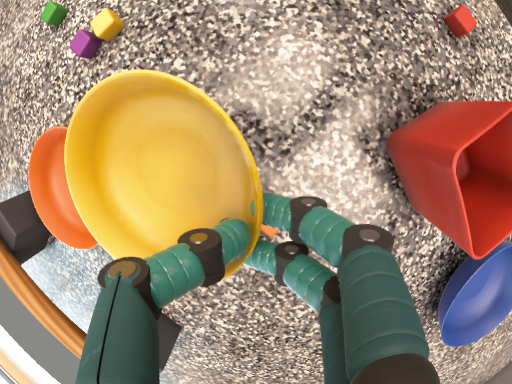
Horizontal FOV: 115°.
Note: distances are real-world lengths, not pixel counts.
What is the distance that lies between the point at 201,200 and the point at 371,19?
0.25m

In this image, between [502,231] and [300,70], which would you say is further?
[300,70]

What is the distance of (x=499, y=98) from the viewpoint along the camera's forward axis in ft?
0.67

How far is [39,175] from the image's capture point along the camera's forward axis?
0.822 ft

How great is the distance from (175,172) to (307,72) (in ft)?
0.55

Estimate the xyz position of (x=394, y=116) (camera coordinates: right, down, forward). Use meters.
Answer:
(0.145, -0.079, 0.231)

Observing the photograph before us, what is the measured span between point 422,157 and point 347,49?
5.24 inches

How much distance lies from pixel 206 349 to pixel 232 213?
326mm

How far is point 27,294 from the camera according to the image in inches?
8.25

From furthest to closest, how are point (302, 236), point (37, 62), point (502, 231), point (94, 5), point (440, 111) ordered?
point (37, 62) > point (94, 5) > point (440, 111) > point (502, 231) > point (302, 236)

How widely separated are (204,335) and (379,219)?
0.978 feet

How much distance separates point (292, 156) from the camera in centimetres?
25.4

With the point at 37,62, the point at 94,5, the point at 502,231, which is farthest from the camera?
the point at 37,62

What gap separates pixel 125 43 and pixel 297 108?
0.692 feet

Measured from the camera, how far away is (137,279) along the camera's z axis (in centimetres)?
7.3

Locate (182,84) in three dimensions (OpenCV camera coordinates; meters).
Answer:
(-0.028, -0.042, 0.090)

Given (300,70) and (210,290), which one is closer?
(300,70)

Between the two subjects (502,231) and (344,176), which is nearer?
(502,231)

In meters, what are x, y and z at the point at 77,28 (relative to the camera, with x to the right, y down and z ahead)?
(-0.234, -0.214, 0.226)

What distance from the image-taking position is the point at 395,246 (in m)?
0.27

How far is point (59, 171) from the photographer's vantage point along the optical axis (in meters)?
0.27

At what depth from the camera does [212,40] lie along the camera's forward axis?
22.6 centimetres

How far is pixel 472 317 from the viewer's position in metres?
0.27
